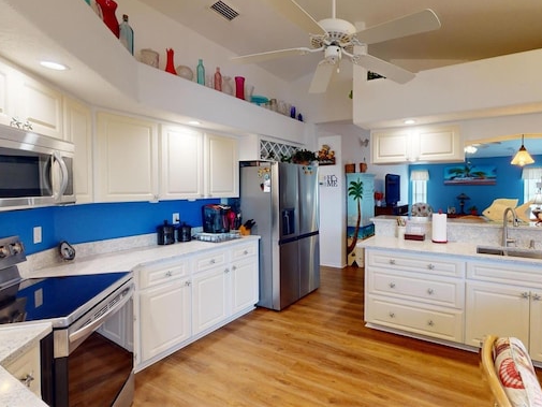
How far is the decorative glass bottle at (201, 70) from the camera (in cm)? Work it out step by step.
Edge pixels: (200, 59), (200, 84)
Physical size ≈ 26.9 cm
Apparent size = 84 - 59 = 25 px
Focal length ≈ 300 px
Depth = focal length × physical size / apparent size = 300 × 26.9 / 25 = 322.8 cm
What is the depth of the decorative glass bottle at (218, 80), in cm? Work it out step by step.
Edge pixels: (218, 66), (218, 91)
Physical size ≈ 27.0 cm
Apparent size = 91 - 66 = 25 px
Depth = focal length × physical size / apparent size = 300 × 27.0 / 25 = 324.0 cm
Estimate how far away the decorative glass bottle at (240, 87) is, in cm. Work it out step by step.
Edge pixels: (239, 76), (240, 99)
Physical size ≈ 27.8 cm
Apparent size = √((240 - 239)² + (99 - 76)²) = 23 px
Depth = focal length × physical size / apparent size = 300 × 27.8 / 23 = 362.6 cm
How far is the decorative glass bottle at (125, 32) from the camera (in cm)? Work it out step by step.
Edge pixels: (123, 14), (132, 55)
Physical size ≈ 32.8 cm
Apparent size = √((132 - 123)² + (55 - 14)²) = 42 px
Depth = focal length × physical size / apparent size = 300 × 32.8 / 42 = 234.3 cm
